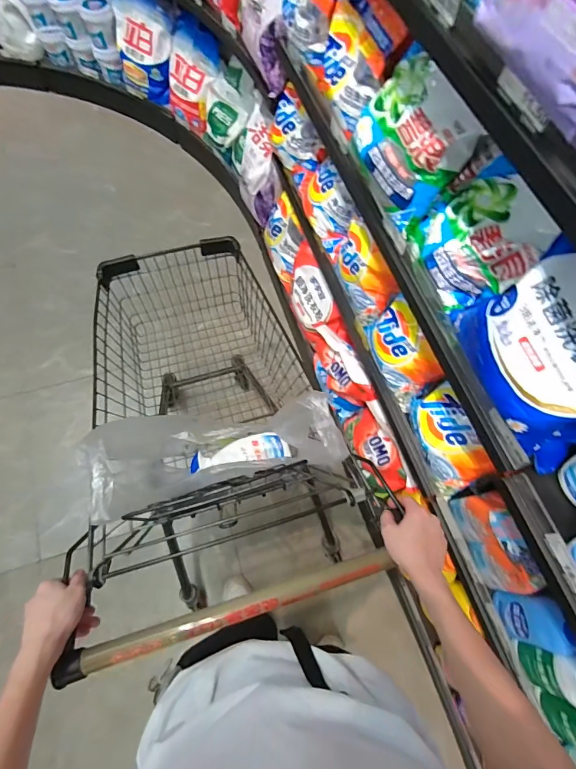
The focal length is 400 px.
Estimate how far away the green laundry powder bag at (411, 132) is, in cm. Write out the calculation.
Edges: (452, 87), (374, 179)
Actual size ≈ 21.6 cm
Size in the image = √((452 - 374)² + (179 - 87)²) = 121 px
Depth = focal length × actual size / size in the image = 400 × 21.6 / 121 = 71.4 cm
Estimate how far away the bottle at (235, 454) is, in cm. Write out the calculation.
Edges: (191, 460), (290, 446)
Actual size ≈ 25.4 cm
Size in the image = √((290 - 191)² + (460 - 446)²) = 100 px
Depth = focal length × actual size / size in the image = 400 × 25.4 / 100 = 101.6 cm
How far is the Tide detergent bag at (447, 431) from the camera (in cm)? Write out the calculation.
Edges: (421, 396), (469, 486)
Actual size ≈ 22.2 cm
Size in the image = √((469 - 421)² + (486 - 396)²) = 102 px
Depth = focal length × actual size / size in the image = 400 × 22.2 / 102 = 87.1 cm
